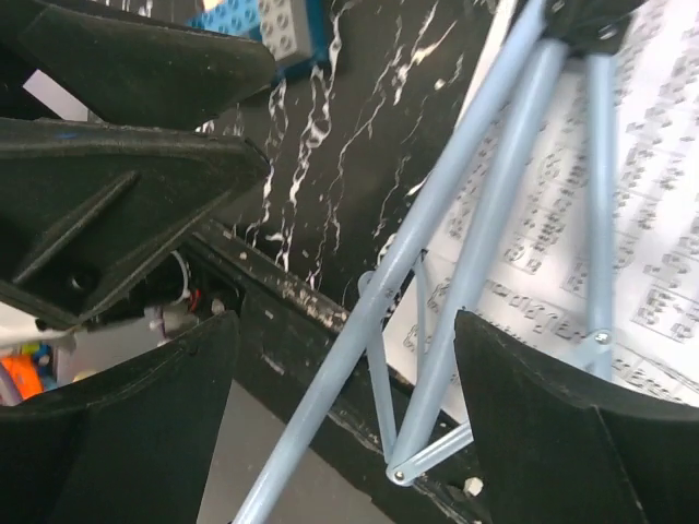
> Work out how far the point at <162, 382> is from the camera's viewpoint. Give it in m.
0.088
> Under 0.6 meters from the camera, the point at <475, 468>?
yes
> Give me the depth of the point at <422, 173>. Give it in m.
0.316
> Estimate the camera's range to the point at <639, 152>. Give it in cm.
23.7
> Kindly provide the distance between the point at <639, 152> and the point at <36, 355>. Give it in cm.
94.7
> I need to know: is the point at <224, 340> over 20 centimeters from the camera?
no
